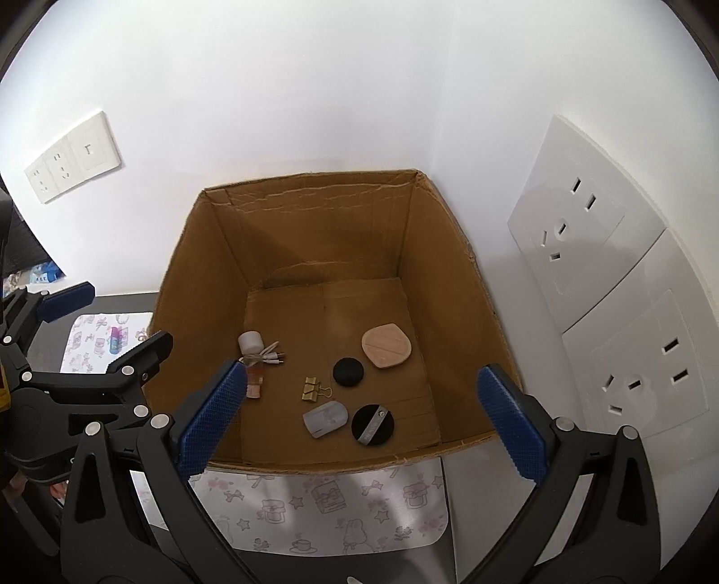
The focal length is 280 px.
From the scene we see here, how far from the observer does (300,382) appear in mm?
364

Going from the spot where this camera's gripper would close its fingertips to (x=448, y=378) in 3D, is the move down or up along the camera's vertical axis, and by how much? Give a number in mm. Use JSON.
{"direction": "down", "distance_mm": 66}

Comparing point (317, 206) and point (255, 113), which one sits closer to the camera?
point (255, 113)

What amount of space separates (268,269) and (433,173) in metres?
0.266

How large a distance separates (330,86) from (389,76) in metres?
0.063

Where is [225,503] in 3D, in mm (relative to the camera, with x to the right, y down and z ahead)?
(-206, 331, 290)

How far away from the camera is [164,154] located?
225mm

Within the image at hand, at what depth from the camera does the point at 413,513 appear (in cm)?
27.4

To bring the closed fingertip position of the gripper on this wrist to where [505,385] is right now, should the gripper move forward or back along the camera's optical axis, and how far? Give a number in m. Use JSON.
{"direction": "back", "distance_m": 0.041}

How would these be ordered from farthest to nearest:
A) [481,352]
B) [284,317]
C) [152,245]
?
[284,317] > [152,245] > [481,352]

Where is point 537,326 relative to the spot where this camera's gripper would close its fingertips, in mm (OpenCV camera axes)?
(125, -8, 39)

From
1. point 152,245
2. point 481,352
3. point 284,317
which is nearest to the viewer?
point 481,352

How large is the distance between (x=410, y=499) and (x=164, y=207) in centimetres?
48.9

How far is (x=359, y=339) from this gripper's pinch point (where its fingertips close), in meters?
0.273

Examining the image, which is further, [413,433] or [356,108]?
[413,433]

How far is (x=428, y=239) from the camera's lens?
0.318 m

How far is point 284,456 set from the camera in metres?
0.311

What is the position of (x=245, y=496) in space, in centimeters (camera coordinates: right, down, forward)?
(-17.0, 31.0, 29.7)

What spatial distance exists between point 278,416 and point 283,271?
0.209m

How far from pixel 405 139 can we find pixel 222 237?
26.1 centimetres

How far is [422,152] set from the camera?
31.2 cm

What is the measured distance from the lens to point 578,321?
123mm

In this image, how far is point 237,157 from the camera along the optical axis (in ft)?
0.871

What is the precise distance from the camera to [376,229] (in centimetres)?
38.2

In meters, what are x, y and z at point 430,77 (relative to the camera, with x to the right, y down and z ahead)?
(0.076, -0.229, 0.234)

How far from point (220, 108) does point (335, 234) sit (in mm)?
226

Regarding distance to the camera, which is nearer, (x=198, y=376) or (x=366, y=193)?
(x=198, y=376)
